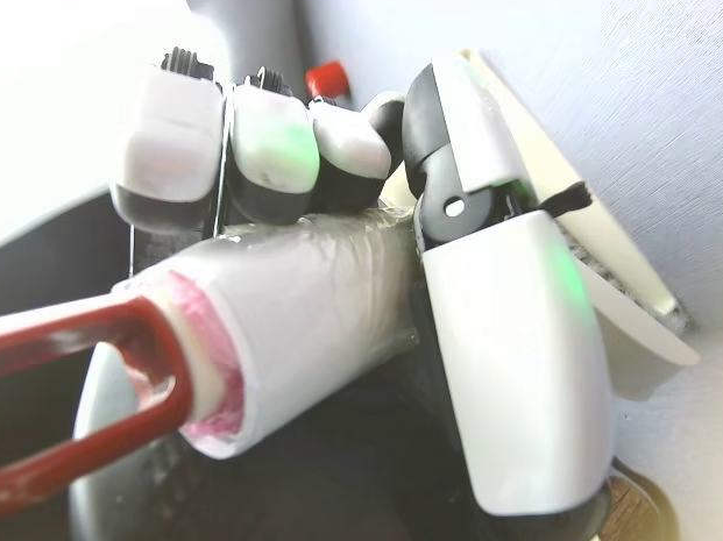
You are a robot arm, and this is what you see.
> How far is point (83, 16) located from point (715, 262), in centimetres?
45.3
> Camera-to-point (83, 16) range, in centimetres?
29.6
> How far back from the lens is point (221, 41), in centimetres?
36.1
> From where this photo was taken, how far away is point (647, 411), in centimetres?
22.1
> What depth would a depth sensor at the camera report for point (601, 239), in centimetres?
18.2
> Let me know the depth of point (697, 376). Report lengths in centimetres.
17.7
